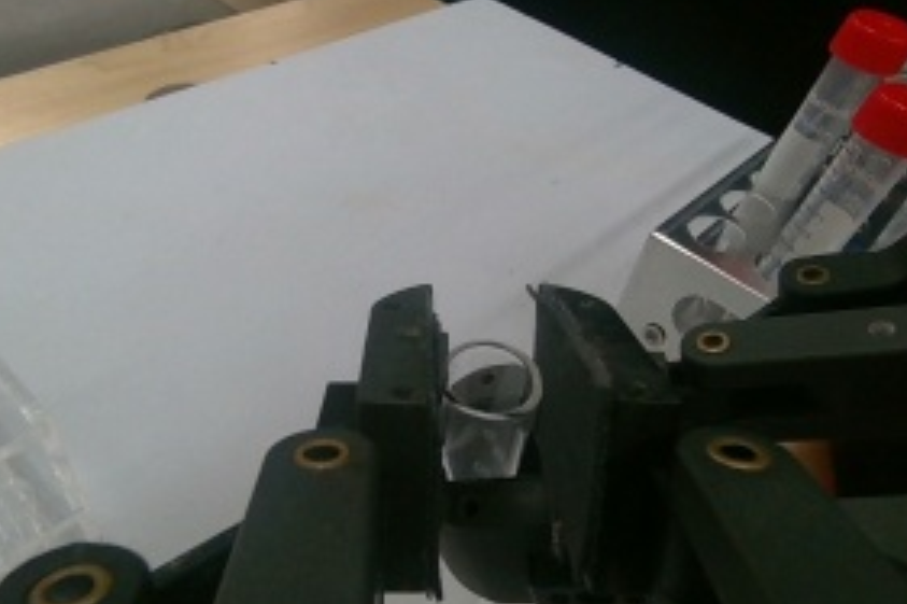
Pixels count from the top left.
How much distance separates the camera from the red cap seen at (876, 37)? roughly 202 millimetres
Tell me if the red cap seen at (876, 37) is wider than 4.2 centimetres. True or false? false
